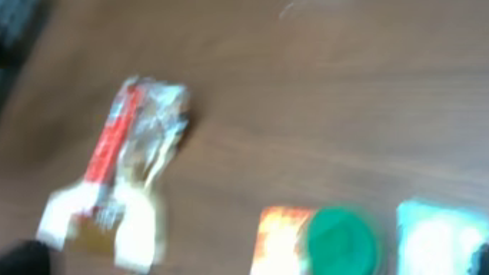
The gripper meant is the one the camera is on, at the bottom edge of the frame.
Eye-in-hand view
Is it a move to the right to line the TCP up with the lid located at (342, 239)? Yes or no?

yes

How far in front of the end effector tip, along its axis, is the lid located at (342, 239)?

about 22.0 cm

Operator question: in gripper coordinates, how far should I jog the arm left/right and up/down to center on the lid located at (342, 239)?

right: 6.0 cm, then down: 18.9 cm

